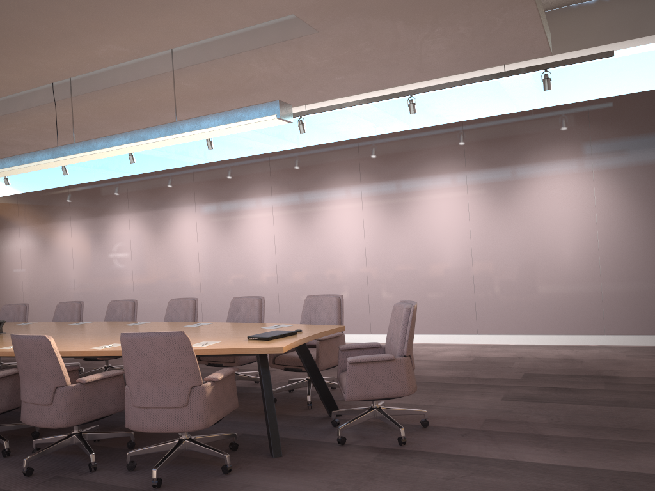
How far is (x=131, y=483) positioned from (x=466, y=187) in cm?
568

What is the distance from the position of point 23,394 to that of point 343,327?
238cm

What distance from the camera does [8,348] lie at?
4716 mm

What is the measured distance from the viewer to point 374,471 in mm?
3493

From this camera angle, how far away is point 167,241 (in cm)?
1009

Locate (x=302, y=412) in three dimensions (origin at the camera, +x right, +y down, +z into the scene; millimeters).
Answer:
(-214, 1447, 4924)

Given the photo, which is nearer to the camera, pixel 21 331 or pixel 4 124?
pixel 21 331

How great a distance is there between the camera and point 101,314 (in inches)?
427

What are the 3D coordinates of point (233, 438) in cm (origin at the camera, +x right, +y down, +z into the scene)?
(-67, 137, 403)

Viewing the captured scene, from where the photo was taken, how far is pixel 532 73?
25.0ft

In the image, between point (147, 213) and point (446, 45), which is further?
point (147, 213)

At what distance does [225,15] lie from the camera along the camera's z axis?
4.02m

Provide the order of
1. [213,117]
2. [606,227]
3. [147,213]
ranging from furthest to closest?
[147,213] > [606,227] > [213,117]

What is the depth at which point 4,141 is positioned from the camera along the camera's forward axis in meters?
7.38

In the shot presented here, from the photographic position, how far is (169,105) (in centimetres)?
623

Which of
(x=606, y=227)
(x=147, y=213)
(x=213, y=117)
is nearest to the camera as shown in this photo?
(x=213, y=117)

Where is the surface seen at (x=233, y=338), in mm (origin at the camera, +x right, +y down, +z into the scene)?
(-732, 722, 4401)

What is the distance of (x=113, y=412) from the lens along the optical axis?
4024 mm

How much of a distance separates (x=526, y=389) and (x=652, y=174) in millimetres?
3364

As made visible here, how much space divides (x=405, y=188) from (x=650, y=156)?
306 cm

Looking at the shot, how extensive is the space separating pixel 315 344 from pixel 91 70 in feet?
10.6

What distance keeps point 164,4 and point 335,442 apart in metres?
3.25

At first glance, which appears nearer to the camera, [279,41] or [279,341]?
[279,341]
